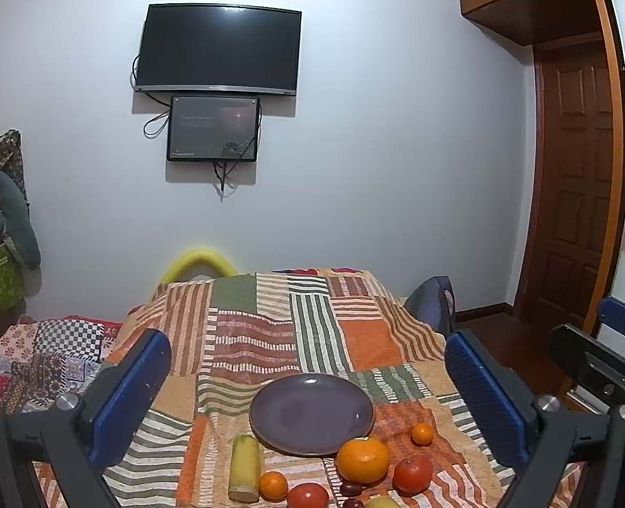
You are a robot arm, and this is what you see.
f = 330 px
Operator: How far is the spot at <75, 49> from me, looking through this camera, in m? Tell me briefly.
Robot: Looking through the camera, the spot at <75, 49> is about 1.026 meters away.
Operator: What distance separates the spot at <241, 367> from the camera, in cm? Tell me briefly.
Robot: The estimated depth of the spot at <241, 367> from the camera is 60.0 centimeters.
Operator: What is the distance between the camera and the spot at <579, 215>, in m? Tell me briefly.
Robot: The depth of the spot at <579, 215> is 1.565 meters.
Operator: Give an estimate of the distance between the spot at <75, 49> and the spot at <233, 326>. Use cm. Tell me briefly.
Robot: The distance from the spot at <75, 49> to the spot at <233, 326> is 149.1 centimeters.
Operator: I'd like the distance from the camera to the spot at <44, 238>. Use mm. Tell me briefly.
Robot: The spot at <44, 238> is at a depth of 1210 millimeters.
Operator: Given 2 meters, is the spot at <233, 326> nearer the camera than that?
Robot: yep
